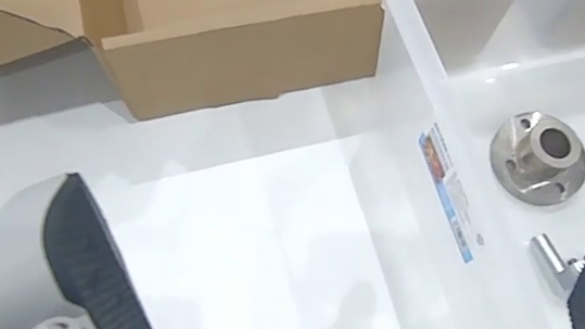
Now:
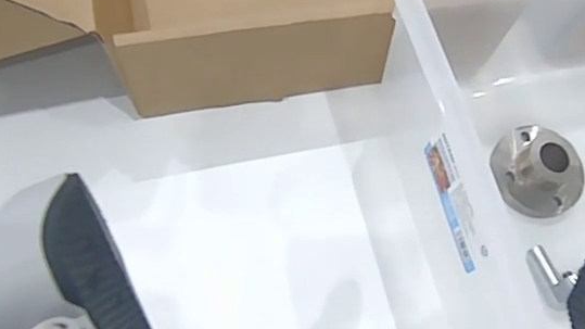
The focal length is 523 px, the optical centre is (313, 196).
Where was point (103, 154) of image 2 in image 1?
[100, 158]
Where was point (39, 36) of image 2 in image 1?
[29, 43]
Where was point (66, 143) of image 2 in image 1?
[65, 148]
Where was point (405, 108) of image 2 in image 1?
[400, 99]
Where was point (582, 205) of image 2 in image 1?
out of view
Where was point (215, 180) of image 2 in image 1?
[212, 180]
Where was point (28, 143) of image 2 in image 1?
[27, 151]
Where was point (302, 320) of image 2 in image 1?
[303, 317]
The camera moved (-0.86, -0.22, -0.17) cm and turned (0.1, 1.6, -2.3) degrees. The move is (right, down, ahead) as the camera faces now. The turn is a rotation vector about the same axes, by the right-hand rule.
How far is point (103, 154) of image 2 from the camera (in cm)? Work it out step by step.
Match in image 1: (100, 158)
Lens distortion: small
Without the rotation = (100, 158) rotated by (-0.1, -1.6, 2.3) degrees = (85, 150)
Parallax in x = 85 - 103 = -18 px
Pixels from centre = 85 - 313 = -228 px
Depth = (focal length · move right - pixels from centre · move ahead) / parallax = (523 · (-0.86) - (-228) · (-0.17)) / (-18) = (-449.78 - 38.76) / (-18) = -488.54 / (-18) = 27.1 cm
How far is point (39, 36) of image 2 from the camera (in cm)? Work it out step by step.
Match in image 1: (29, 43)
Lens distortion: too large to triangulate
Depth by eye ≈ 21.6 cm
